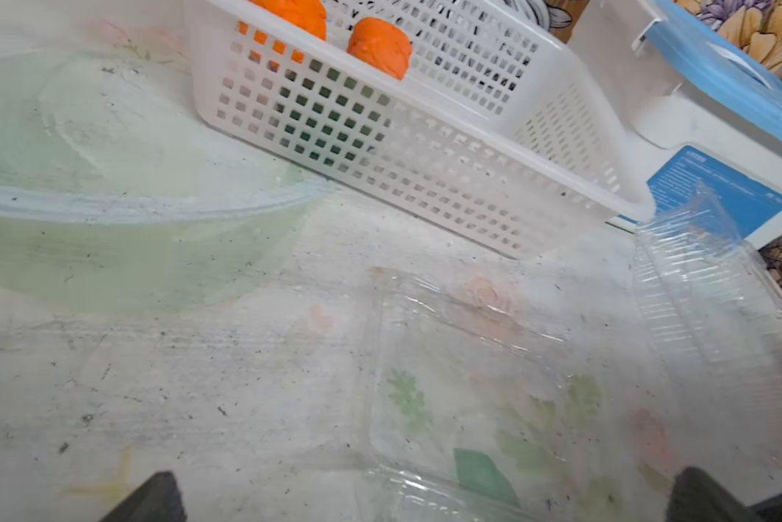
Compared with the jaws, the white basket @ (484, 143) is off to the right.
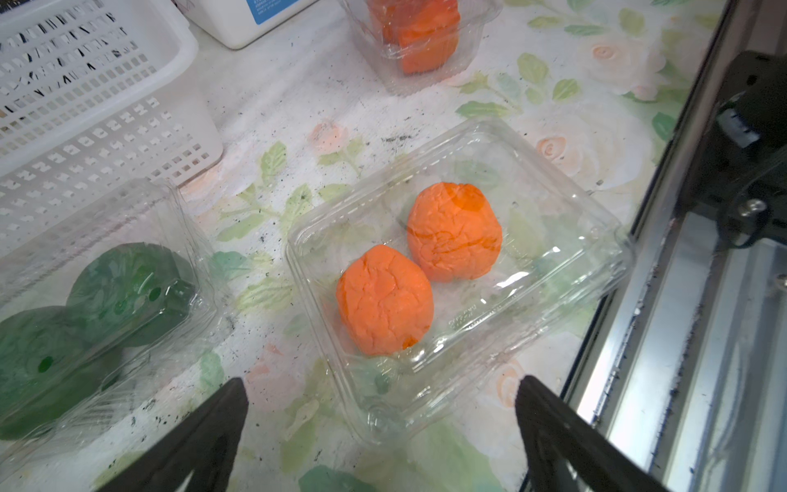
Compared with the jaws, the container @ (567, 255) is off to the right.
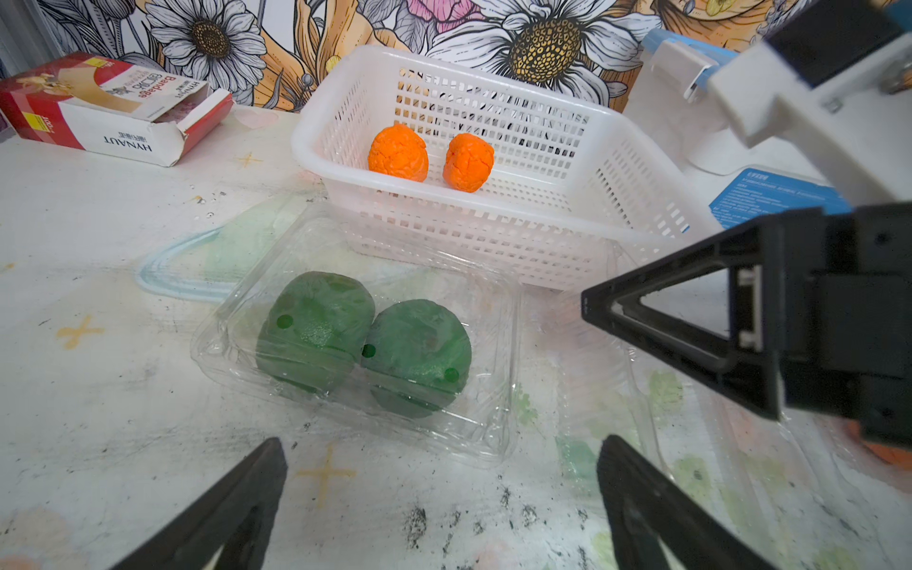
Compared with the jaws, the container @ (467, 422) is off to the right.
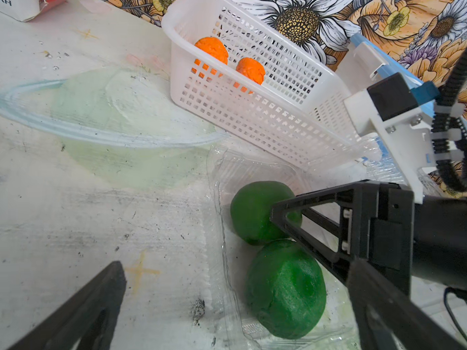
Compared with the jaws, the white basket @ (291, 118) is off to the right.
